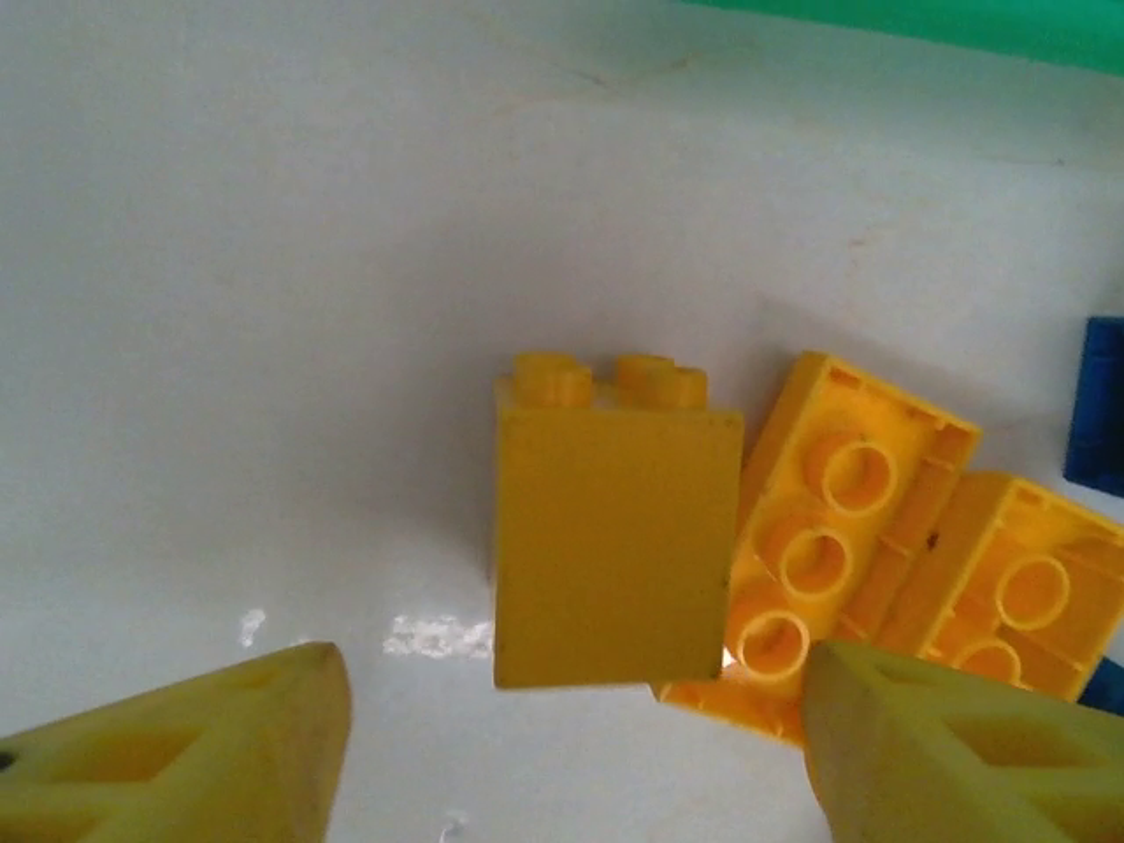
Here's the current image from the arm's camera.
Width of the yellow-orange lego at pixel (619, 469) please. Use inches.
I'd estimate 1.2 inches.
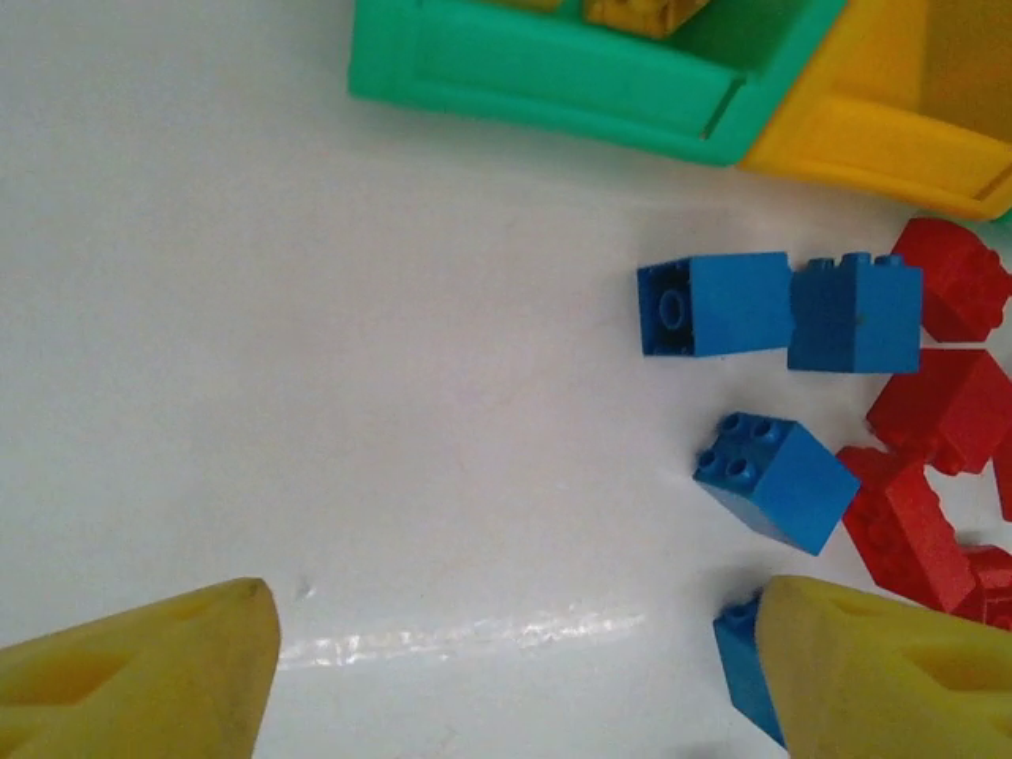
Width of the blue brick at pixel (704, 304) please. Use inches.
I'd estimate 1.2 inches.
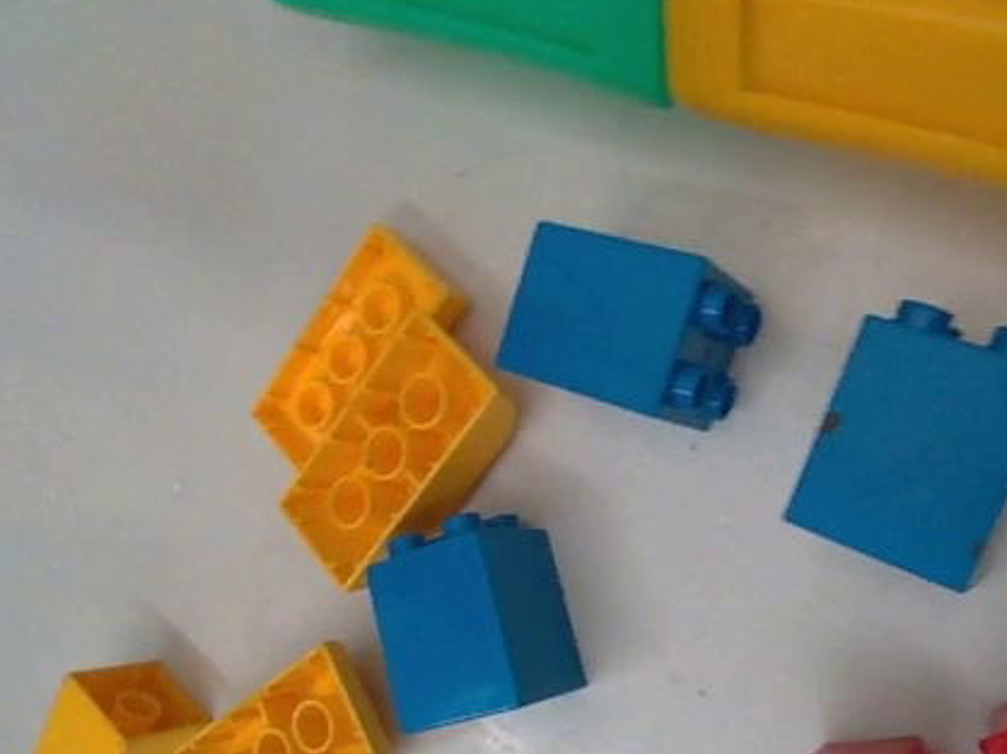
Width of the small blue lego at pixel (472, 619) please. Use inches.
I'd estimate 1.7 inches.
